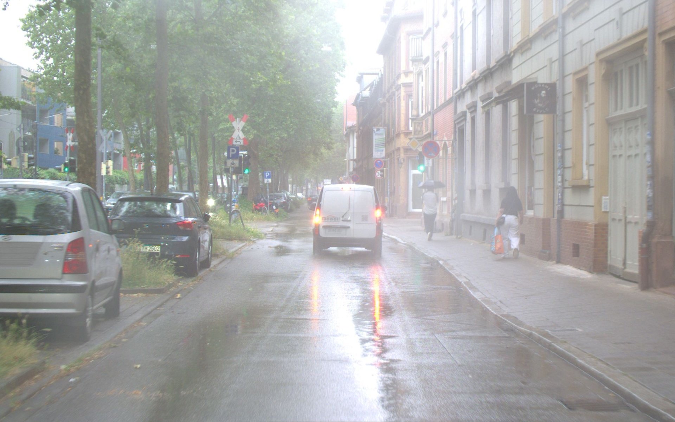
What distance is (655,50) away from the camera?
17747 mm

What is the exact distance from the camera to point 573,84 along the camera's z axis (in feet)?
75.2

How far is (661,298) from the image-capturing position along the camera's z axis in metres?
15.8

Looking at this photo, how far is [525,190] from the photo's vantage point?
26273mm

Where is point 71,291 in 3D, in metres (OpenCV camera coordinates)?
(-2.48, 0.79, 11.33)

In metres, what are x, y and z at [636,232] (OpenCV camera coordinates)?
(4.80, 0.41, 19.21)

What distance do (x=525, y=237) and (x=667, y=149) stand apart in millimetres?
9666

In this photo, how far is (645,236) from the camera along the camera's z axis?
1868 cm

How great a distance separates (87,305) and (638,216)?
419 inches

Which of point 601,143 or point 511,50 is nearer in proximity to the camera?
point 601,143

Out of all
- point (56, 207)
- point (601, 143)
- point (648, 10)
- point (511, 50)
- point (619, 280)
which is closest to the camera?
point (56, 207)

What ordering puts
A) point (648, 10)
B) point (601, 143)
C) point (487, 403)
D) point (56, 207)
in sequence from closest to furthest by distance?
point (487, 403) → point (56, 207) → point (648, 10) → point (601, 143)

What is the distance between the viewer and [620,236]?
2018 centimetres

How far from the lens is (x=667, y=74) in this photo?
1666 cm

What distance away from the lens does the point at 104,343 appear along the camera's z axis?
38.8ft

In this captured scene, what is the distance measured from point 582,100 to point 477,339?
10.6 meters

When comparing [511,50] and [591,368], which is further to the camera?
[511,50]

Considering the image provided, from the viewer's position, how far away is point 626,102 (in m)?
20.1

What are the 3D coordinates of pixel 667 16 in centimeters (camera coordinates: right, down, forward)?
(460, -263, 1671)

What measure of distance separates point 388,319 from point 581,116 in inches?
349

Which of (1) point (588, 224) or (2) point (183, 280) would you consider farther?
(1) point (588, 224)

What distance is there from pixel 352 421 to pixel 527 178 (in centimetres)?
2102

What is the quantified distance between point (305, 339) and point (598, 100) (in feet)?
37.3
